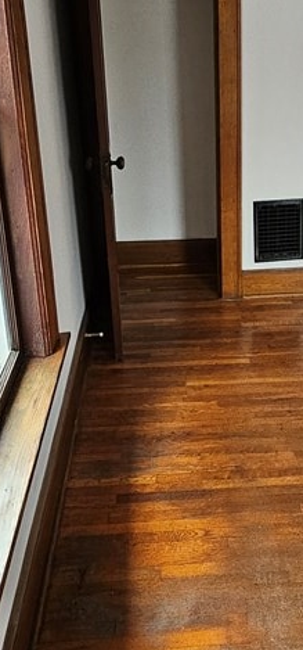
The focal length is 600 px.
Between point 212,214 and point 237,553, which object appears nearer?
point 237,553

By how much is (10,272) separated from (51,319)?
216mm

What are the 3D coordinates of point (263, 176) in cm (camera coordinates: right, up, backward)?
(58, 78, -301)

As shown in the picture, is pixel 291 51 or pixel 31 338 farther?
pixel 291 51

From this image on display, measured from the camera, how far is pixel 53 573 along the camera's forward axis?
1.82 meters

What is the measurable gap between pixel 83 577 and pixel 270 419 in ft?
2.84

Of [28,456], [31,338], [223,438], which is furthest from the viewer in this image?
[223,438]

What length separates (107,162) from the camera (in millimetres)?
2391

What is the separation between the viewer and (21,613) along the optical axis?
5.14ft

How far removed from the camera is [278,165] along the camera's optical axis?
2.99m

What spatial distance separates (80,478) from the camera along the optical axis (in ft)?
7.04

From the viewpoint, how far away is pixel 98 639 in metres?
1.64

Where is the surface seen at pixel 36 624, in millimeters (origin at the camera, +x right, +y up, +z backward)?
(-268, -704, -1682)

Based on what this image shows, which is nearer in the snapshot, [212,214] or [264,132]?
[264,132]

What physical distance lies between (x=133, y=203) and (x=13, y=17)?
83.3 inches

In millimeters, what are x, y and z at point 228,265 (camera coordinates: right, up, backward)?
(416, 330, -3185)

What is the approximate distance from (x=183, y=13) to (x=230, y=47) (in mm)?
621

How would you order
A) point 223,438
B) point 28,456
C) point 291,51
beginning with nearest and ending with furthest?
1. point 28,456
2. point 223,438
3. point 291,51

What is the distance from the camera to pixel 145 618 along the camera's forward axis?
1.67 meters

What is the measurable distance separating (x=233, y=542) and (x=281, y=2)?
91.1 inches

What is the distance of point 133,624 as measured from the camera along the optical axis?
5.46ft

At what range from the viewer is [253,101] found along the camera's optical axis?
283 cm

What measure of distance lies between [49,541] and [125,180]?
2.21 m
